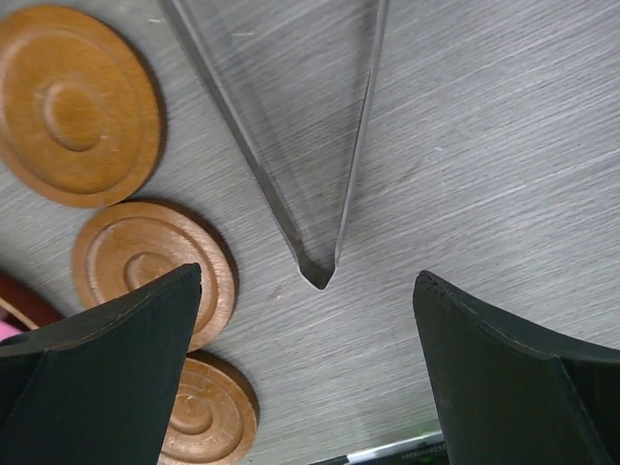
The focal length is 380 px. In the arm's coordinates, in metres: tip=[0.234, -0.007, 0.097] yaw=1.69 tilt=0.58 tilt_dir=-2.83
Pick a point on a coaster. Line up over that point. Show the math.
Coaster: pixel (82, 120)
Spot straight below the gripper: (324, 220)
Gap right in the picture: about -0.139 m
Gap up in the picture: about 0.058 m
Picture right, in the arm's axes = (cos(yaw), sin(yaw)) = (cos(1.69), sin(1.69)) = (-0.119, 0.993)
Picture up, in the arm's axes = (-sin(yaw), cos(yaw)) = (-0.993, -0.119)
Move = gap right * picture right + gap up * picture up = -0.139 * (-0.119, 0.993) + 0.058 * (-0.993, -0.119) = (-0.041, -0.145) m
Goal = tip + move = (0.234, -0.007) + (-0.041, -0.145) = (0.193, -0.152) m
Length of the move = sqrt((-0.041)^2 + (-0.145)^2) = 0.151 m
Lined up before the move (within 0.02 m)? 0.151 >= 0.02, so no
